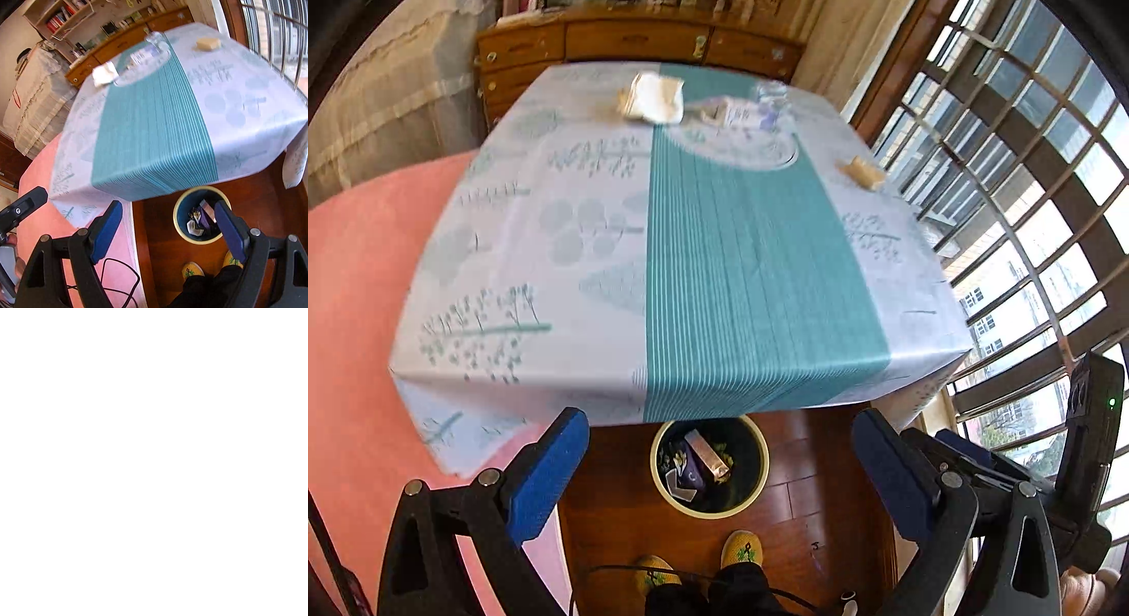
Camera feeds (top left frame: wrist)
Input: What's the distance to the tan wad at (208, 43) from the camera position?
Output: 26.7 centimetres.
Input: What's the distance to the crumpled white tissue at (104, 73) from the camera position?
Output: 40.3 centimetres.
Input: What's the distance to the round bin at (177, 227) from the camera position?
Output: 52.7 centimetres.
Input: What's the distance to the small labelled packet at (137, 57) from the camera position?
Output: 38.2 centimetres.
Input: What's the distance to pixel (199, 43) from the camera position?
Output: 28.2 centimetres.
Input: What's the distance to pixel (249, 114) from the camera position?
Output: 16.9 centimetres.
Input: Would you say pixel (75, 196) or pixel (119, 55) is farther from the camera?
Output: Pixel (119, 55).
